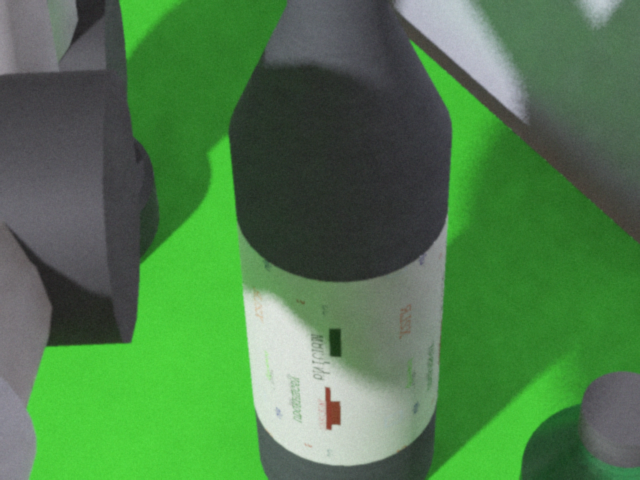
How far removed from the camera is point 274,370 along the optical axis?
1.779 feet

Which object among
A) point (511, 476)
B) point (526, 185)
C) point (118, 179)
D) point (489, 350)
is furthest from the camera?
point (526, 185)

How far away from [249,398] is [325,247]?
0.18 meters

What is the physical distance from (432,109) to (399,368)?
0.11 m

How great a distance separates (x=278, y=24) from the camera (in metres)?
0.46

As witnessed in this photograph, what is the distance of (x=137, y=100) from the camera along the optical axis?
78.0 centimetres

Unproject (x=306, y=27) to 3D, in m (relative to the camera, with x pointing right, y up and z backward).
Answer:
(-0.004, 0.065, -0.441)

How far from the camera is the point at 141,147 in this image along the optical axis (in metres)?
0.71

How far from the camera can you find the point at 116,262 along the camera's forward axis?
1.190 ft

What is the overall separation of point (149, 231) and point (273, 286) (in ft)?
0.67

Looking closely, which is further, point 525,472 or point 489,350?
point 489,350

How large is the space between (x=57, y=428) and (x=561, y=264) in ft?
0.82

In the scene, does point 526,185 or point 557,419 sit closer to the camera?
point 557,419

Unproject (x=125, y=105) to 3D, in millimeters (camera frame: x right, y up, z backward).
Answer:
(-53, 37, -394)

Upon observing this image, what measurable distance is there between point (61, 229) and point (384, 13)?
0.476 feet

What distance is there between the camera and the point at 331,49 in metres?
0.44

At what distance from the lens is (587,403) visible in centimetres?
47.7

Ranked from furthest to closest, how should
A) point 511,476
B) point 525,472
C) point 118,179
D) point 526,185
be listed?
point 526,185, point 511,476, point 525,472, point 118,179

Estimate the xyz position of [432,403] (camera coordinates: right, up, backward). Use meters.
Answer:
(0.045, -0.066, -0.579)

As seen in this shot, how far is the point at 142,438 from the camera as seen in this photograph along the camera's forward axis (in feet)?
2.06

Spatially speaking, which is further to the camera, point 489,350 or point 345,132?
point 489,350

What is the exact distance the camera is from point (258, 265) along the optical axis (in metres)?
0.50

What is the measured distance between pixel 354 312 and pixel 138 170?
0.22 m
